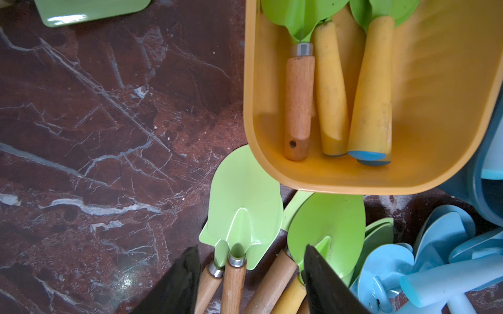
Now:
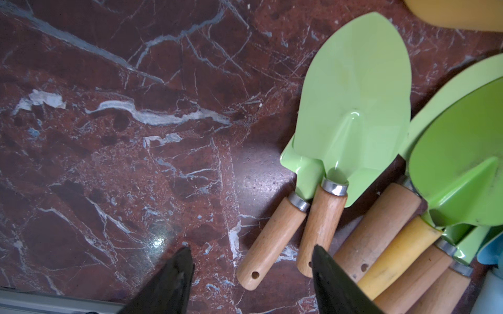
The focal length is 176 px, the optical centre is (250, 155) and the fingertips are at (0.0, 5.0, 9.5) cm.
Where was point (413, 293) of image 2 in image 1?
out of view
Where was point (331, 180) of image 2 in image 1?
[233, 255]
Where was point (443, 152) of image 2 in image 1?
[304, 231]
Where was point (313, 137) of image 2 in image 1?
[219, 223]
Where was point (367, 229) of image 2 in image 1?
[263, 288]
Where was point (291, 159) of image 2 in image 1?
[207, 238]
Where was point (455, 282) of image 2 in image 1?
out of view
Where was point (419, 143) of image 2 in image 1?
[292, 223]
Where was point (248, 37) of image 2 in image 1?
[170, 156]
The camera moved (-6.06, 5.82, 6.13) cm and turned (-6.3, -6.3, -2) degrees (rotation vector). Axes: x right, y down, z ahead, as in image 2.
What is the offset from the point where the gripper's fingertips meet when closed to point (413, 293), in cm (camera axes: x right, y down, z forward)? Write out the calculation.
Same point in image 1: out of view, so can't triangulate
Depth ≈ 14.7 cm
Right of the camera ≈ 13.7 cm
Down from the camera ≈ 10.8 cm
Offset = (right, down, depth) - fingertips = (13.7, 10.8, 14.7) - (0.0, 5.0, 9.5) = (13.7, 5.8, 5.2) cm
Between the fingers? no
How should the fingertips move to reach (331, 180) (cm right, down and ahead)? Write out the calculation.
Same point in image 1: (233, 255)
Lens distortion: small
Corrected for the turn = (233, 255) rotated by (6.3, 6.3, 2) degrees = (250, 230)
Disparity in x = 250 - 331 = -81 px
Pixels from centre = 250 - 250 = 0 px
Depth = (focal length × move right - pixels from centre × move ahead) / disparity = (176 × (-6.06) - 0 × 6.13) / (-81) = (-1066.56 - 0) / (-81) = -1066.56 / (-81) = 13.2 cm
Right of the camera ≈ 6.1 cm
Down from the camera ≈ 1.7 cm
Offset = (right, down, depth) - fingertips = (6.1, 1.7, 13.2) - (0.0, 5.0, 9.5) = (6.1, -3.3, 3.7) cm
Between the fingers? no
